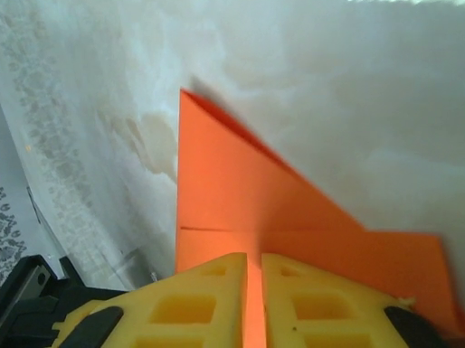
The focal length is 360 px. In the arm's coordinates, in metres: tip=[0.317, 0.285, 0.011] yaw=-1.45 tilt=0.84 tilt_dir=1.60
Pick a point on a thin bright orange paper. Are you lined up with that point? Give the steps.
Thin bright orange paper: pixel (242, 201)
Spot straight below the gripper: (274, 257)
Offset right in the picture ≈ -0.008 m
Offset up in the picture ≈ 0.016 m
Picture right, in the arm's axes = (cos(yaw), sin(yaw)) = (cos(-1.45), sin(-1.45)) = (0.121, -0.993)
Picture up, in the arm's axes = (-sin(yaw), cos(yaw)) = (0.993, 0.121)
Move = offset right × picture right + offset up × picture up = -0.008 × (0.121, -0.993) + 0.016 × (0.993, 0.121) = (0.015, 0.010) m
Goal = tip + move = (0.317, 0.285) + (0.015, 0.010) = (0.332, 0.295) m
Distance to move = √(0.015² + 0.010²) = 0.018 m
Lined up (within 0.02 m)? 0.018 < 0.02, so yes
